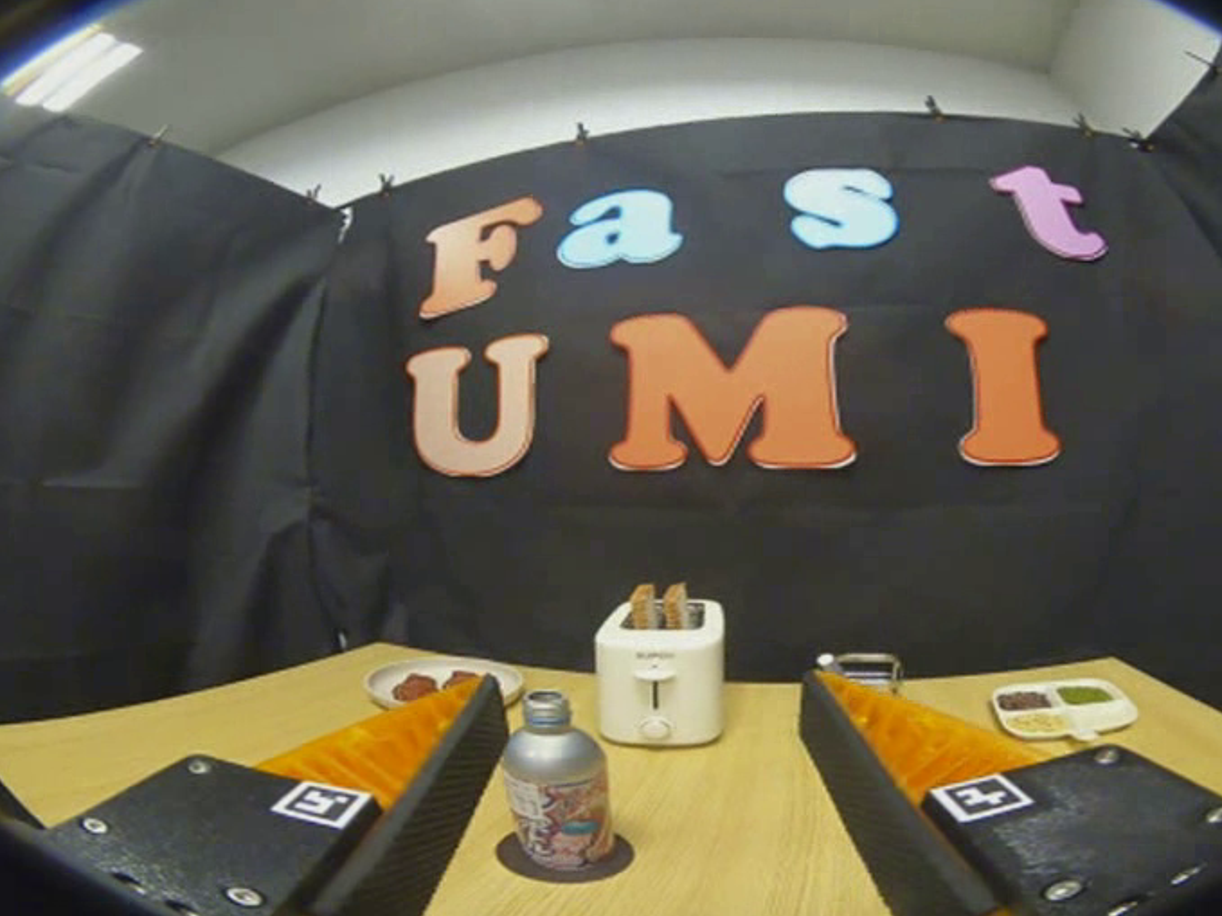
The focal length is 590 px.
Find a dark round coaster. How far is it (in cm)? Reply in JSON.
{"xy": [519, 862], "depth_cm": 32.4}
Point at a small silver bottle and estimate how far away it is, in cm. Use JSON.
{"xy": [558, 781], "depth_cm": 31.5}
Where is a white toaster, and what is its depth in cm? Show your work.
Position in the image: (655, 664)
Edges: (596, 673), (722, 673)
Size in the image = 722 − 596 = 126 px
Physical size ≈ 12.7 cm
Depth = focal length × physical size ÷ size in the image = 590 × 12.7 ÷ 126 = 59.5 cm
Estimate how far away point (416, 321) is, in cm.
106.2
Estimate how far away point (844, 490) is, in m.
0.816
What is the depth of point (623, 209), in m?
0.937
